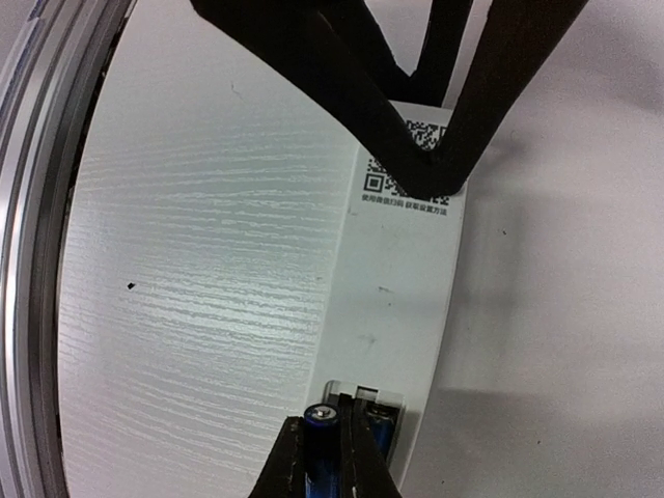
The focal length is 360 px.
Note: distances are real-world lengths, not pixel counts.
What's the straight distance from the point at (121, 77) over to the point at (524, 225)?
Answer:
19.8 cm
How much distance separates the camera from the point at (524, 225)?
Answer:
11.2 cm
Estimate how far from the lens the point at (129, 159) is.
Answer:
14.3 cm
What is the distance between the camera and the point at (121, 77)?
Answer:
15.1 cm
